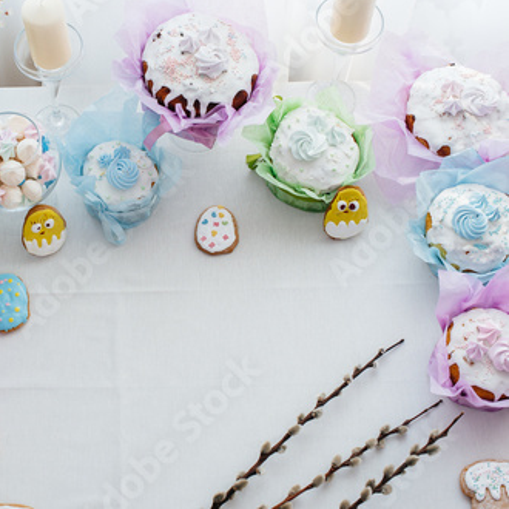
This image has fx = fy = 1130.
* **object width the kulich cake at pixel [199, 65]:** 13 cm
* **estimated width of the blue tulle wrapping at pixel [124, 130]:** 13 cm
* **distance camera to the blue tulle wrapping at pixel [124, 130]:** 134 cm
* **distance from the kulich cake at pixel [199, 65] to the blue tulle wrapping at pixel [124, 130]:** 13 cm
